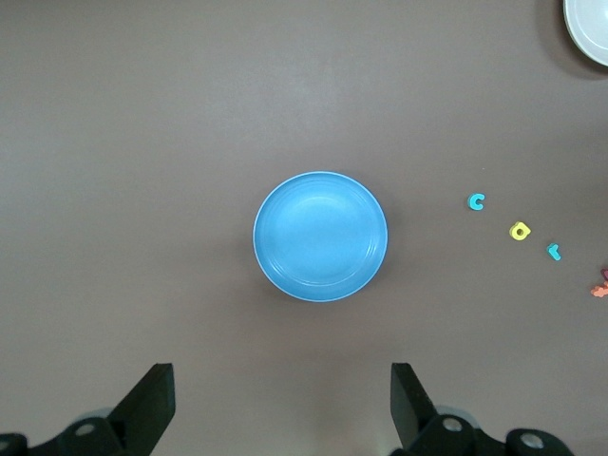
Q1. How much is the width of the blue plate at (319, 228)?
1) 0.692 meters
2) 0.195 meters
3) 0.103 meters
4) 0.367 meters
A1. 2) 0.195 meters

